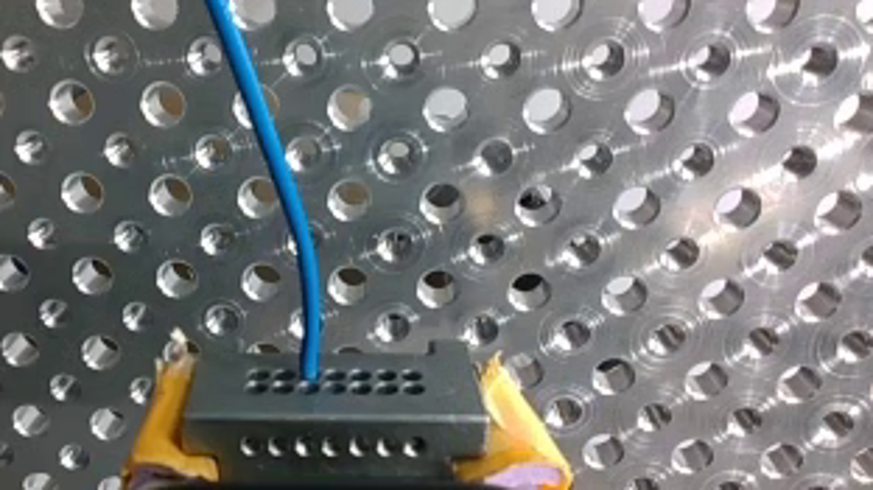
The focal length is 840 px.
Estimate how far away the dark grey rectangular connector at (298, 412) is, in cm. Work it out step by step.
True size ≈ 4.1 cm
Edges: (185, 415), (482, 409)
Size in pixels = √((482 − 185)² + (415 − 409)²) = 297 px
Distance = focal length × true size / size in pixels = 840 × 4.1 / 297 = 11.6 cm
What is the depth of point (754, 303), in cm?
18.3
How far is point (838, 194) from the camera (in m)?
0.173
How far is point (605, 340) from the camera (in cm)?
18.9
